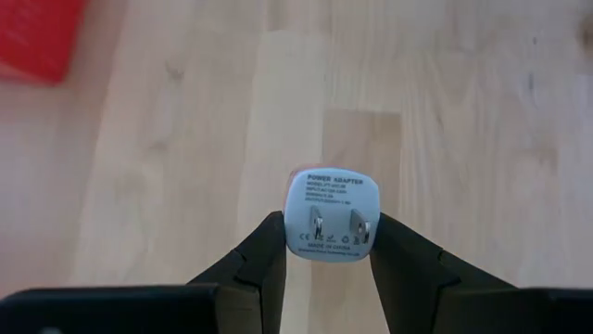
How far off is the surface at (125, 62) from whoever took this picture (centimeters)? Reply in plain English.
In camera coordinates, the surface at (125, 62) has a depth of 20.0 cm.

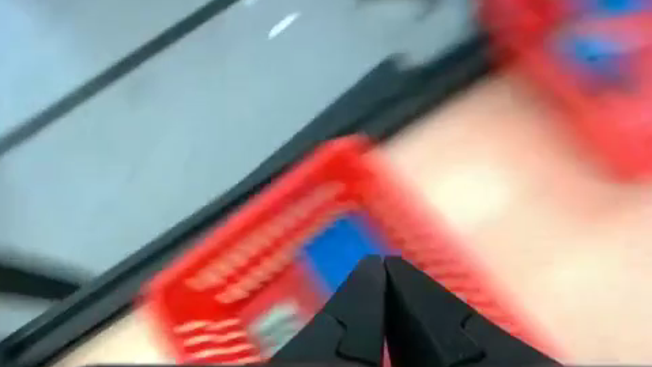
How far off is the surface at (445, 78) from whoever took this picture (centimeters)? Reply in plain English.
In camera coordinates, the surface at (445, 78) has a depth of 23.3 cm.

